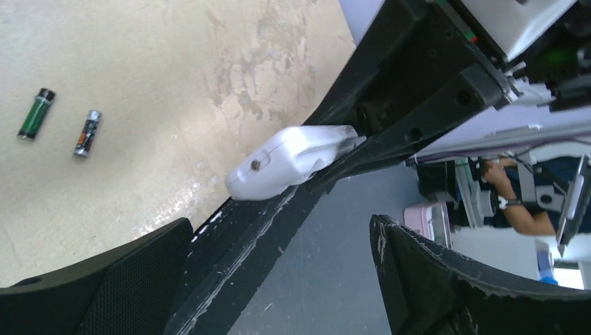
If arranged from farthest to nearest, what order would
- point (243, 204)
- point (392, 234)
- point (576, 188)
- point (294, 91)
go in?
point (576, 188), point (294, 91), point (243, 204), point (392, 234)

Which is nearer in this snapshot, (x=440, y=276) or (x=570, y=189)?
(x=440, y=276)

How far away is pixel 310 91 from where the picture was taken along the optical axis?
53.5 centimetres

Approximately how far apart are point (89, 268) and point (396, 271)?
0.326ft

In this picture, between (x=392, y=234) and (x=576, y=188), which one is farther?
(x=576, y=188)

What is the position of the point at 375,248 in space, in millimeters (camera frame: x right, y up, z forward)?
(35, -36, 140)

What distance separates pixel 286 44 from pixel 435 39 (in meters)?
0.386

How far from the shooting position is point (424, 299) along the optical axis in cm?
9.0

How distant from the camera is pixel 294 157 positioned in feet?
0.431

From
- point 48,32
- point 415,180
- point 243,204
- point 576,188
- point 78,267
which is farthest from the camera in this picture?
point 415,180

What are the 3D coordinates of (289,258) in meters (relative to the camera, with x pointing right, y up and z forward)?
(-0.015, -0.127, 0.432)

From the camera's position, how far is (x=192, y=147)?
1.118 ft

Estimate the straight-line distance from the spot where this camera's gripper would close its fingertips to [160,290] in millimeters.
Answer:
62

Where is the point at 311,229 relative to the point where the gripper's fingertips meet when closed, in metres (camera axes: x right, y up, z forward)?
(0.026, -0.070, 0.330)

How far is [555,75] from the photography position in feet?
0.727

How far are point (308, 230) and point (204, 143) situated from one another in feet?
0.701

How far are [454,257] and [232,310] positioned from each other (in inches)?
12.40

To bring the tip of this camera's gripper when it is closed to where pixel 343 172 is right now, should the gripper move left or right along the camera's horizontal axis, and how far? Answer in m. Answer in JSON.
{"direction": "right", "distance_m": 0.036}

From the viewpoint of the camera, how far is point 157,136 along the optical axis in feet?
1.022

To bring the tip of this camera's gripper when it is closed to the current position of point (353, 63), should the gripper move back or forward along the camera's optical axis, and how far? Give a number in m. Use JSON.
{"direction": "forward", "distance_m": 0.027}

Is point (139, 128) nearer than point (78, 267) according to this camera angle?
No

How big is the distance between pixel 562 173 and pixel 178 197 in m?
0.830

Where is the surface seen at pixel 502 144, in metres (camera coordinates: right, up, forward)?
(0.472, 0.061, 0.690)

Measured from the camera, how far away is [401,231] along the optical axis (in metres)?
0.117

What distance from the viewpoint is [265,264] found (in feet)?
1.293

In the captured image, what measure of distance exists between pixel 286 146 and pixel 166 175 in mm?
229

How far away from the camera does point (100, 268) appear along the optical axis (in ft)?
0.262
